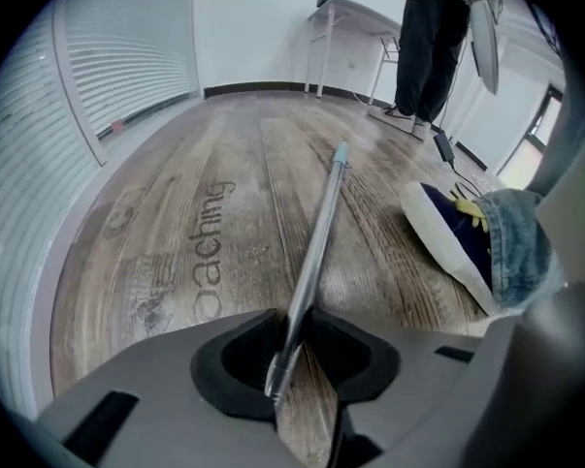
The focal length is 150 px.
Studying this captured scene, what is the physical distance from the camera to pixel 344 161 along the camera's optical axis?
24.4 cm

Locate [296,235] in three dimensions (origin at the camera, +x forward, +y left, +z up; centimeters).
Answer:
(14.8, -0.4, -0.2)

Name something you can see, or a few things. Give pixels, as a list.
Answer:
- white table (355,19)
- white wall (253,34)
- dark baseboard (253,88)

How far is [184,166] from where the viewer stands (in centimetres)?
21.7

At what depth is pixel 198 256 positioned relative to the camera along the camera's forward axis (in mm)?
126

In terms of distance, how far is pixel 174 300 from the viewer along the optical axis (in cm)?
10.0

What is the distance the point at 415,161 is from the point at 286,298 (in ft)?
1.640

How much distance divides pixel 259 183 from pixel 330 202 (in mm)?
98

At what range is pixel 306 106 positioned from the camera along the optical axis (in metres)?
0.575

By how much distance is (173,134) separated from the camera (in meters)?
0.341

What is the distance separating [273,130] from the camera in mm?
322

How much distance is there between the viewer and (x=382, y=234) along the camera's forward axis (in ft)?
0.522

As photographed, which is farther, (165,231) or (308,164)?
(308,164)

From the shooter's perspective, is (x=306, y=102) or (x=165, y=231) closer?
(x=165, y=231)

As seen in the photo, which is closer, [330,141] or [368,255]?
[368,255]

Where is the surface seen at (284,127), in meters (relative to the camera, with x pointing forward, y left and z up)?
(0.343, 0.021, 0.286)

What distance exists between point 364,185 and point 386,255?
0.402ft

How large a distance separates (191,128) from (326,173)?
0.470 m
